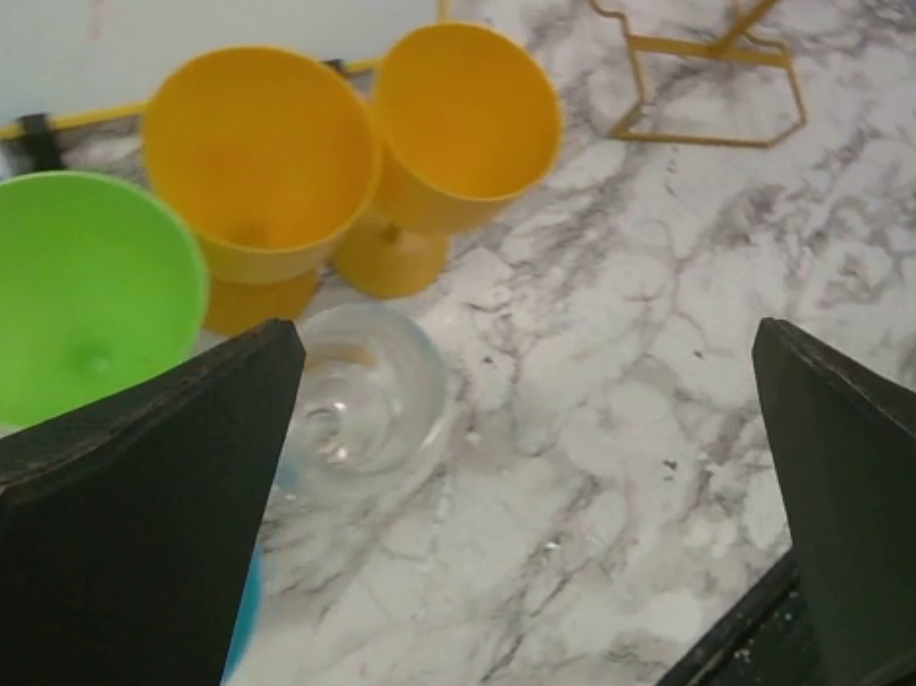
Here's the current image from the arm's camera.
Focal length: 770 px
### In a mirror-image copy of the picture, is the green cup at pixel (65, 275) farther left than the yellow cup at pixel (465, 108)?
No

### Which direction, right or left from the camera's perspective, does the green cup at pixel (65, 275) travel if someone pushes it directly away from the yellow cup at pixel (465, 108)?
Left

